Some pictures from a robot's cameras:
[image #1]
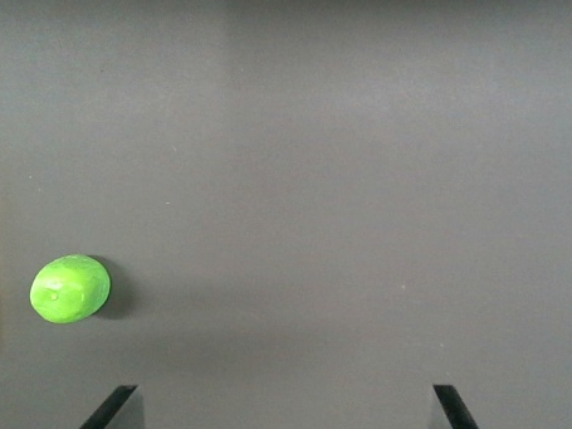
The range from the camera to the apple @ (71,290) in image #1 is 20.8 in.
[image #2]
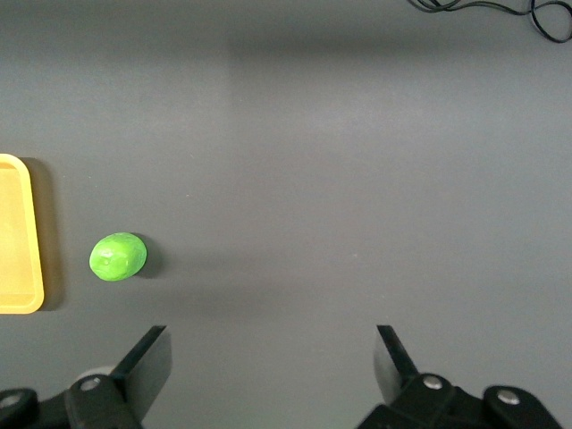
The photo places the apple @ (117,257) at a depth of 20.4 in.
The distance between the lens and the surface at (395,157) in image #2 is 21.5 in.
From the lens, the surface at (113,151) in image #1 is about 22.5 in away.
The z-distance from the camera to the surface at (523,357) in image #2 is 23.4 in.
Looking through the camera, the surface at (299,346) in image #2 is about 23.7 in away.
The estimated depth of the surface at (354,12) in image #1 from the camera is 21.0 in.
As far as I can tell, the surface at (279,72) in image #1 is 21.5 in from the camera.
